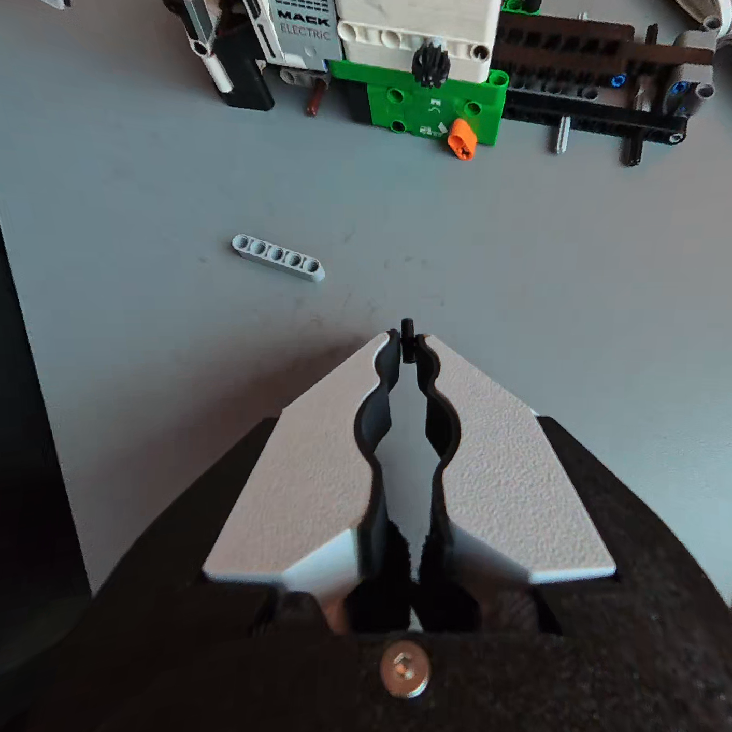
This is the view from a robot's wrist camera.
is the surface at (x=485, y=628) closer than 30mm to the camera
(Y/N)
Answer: N
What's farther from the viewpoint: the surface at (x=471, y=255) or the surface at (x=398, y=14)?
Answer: the surface at (x=471, y=255)
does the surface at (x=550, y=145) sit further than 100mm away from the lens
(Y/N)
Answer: Y
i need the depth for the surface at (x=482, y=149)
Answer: 187mm
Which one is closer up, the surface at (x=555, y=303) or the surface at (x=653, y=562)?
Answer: the surface at (x=653, y=562)
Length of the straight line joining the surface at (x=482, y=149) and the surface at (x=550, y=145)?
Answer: 31mm
